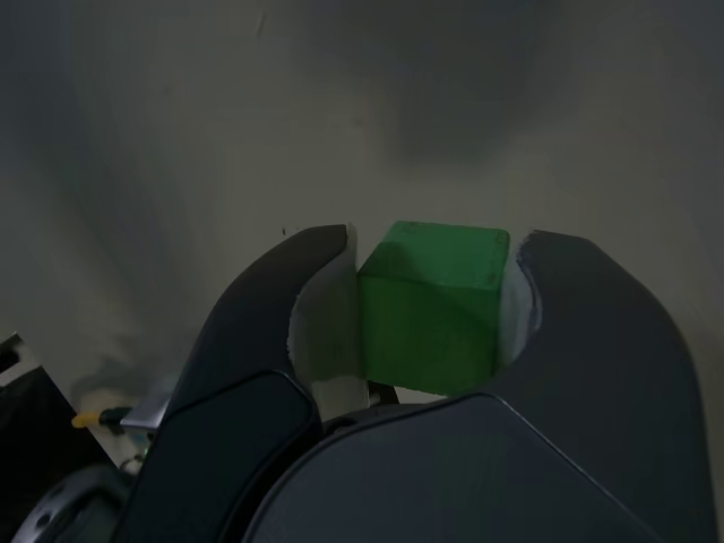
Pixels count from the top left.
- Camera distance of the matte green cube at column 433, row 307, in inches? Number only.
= 4.0
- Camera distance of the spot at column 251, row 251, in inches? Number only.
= 8.7
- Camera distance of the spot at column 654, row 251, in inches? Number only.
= 6.2
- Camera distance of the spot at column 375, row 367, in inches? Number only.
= 4.4
